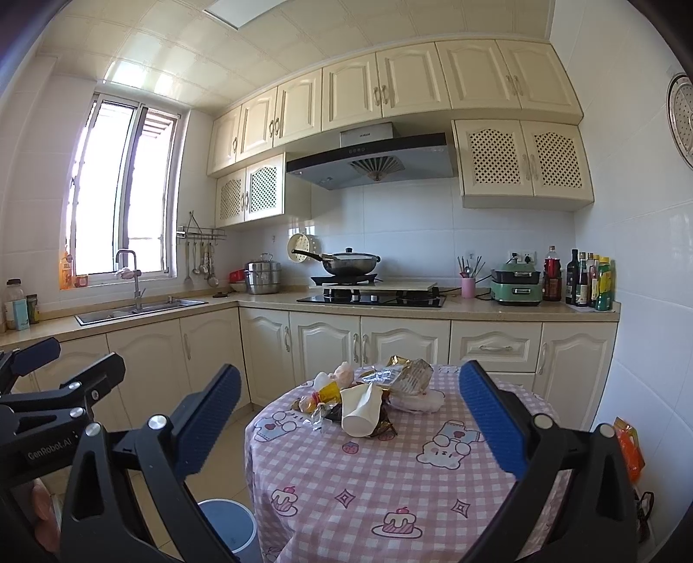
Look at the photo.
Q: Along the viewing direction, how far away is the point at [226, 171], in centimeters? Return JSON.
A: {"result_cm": 181.2}
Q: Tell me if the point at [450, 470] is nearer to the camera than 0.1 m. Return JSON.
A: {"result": false}
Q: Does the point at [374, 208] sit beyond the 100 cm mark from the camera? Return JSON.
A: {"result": true}
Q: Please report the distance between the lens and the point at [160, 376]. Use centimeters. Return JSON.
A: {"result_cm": 101.9}
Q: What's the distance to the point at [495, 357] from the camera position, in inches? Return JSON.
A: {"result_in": 37.9}
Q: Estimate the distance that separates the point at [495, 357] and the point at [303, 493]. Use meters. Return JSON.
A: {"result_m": 0.962}
